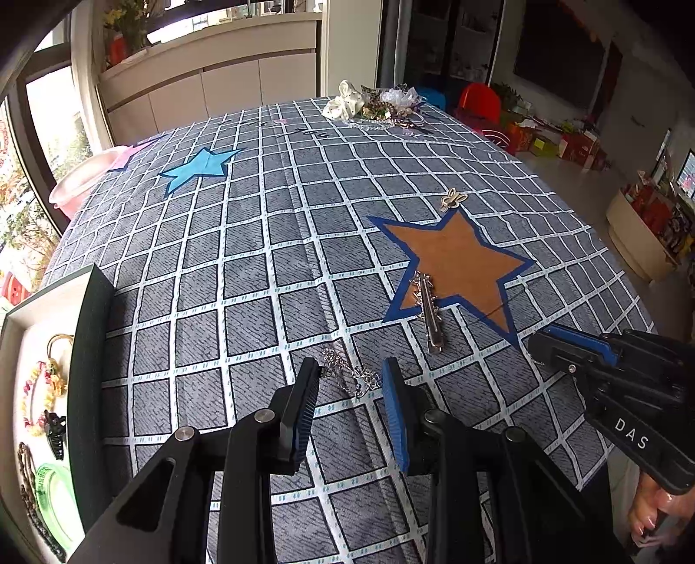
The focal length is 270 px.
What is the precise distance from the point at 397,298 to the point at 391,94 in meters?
0.450

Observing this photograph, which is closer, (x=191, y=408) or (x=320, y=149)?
(x=191, y=408)

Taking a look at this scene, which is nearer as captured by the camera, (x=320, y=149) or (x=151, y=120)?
(x=320, y=149)

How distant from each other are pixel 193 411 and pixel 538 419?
0.218 m

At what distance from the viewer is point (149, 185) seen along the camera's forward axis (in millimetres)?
270

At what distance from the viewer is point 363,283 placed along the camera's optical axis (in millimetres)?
188

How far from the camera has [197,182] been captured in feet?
0.869

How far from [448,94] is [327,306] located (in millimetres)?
1888

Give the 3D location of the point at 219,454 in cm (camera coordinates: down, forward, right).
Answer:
(4.5, 6.0, -3.7)

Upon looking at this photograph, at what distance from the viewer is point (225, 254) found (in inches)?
7.79

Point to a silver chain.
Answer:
[351,373]

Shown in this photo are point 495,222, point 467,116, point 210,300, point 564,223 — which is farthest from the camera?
point 467,116

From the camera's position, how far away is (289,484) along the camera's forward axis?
0.365 feet

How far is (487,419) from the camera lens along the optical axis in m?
0.134

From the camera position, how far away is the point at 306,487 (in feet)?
0.366

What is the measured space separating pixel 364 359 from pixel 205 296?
12.1 cm

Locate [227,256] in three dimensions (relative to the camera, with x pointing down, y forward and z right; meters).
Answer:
(-0.033, 0.197, -0.098)

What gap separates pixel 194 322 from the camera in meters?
0.163
